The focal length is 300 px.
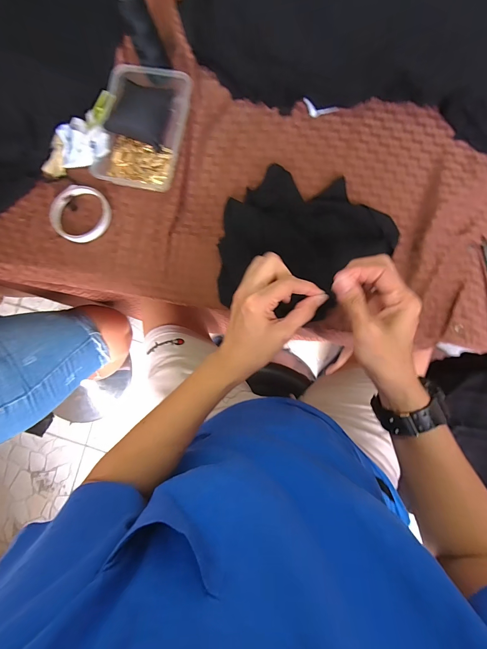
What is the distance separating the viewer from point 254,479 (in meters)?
0.290

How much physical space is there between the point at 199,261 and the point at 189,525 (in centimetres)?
32.6

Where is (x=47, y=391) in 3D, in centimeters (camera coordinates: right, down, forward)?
(-39.9, 13.7, 60.9)

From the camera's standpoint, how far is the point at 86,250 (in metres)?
0.452

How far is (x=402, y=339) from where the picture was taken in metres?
0.282

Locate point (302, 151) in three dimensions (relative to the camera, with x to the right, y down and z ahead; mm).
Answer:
(91, -266, 460)

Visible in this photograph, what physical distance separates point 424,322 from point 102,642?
46.9cm

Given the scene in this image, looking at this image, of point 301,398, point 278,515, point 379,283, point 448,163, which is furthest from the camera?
point 301,398

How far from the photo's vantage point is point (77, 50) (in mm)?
486

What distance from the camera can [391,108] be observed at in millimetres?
456

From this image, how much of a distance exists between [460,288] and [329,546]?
38.4cm

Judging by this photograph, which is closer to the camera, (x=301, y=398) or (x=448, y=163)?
(x=448, y=163)

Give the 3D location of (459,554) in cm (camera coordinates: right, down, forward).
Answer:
(21.1, 22.5, 29.3)

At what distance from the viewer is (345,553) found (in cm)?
22.6

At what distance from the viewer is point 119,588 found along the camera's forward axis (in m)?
0.203

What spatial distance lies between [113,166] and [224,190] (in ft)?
0.575

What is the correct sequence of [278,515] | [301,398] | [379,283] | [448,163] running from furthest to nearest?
[301,398], [448,163], [379,283], [278,515]

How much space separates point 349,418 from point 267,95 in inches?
21.08

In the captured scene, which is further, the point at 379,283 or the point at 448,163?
the point at 448,163

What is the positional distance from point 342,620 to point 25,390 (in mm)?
626

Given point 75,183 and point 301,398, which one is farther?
point 301,398

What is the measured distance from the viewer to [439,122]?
0.450 metres

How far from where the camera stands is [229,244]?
420 millimetres
